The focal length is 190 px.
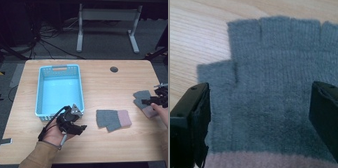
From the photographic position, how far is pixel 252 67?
144mm

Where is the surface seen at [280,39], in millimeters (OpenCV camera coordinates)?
(20, -35, 147)

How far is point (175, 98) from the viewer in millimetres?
144

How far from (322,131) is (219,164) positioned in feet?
0.197

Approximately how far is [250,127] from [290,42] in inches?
2.92

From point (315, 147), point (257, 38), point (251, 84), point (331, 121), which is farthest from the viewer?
point (257, 38)

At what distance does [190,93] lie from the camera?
0.282 feet

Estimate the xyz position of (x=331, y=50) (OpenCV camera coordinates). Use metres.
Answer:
(0.058, -0.025, 0.143)

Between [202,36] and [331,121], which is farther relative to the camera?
[202,36]

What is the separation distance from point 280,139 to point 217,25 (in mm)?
109

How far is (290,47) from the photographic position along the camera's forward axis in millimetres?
146

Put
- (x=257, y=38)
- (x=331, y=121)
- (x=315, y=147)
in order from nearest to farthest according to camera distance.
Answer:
1. (x=331, y=121)
2. (x=315, y=147)
3. (x=257, y=38)

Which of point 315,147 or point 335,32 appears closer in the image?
point 315,147

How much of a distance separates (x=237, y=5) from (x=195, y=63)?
0.209 ft

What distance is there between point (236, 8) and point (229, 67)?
58mm

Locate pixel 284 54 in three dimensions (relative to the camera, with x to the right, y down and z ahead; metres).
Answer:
(0.023, -0.023, 0.145)

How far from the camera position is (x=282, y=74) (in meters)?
0.127

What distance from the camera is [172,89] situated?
147 mm

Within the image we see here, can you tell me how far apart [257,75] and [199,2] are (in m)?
0.094

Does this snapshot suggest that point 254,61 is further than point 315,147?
Yes

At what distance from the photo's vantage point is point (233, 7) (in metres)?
0.165

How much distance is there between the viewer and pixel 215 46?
0.510 ft

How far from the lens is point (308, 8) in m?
0.159
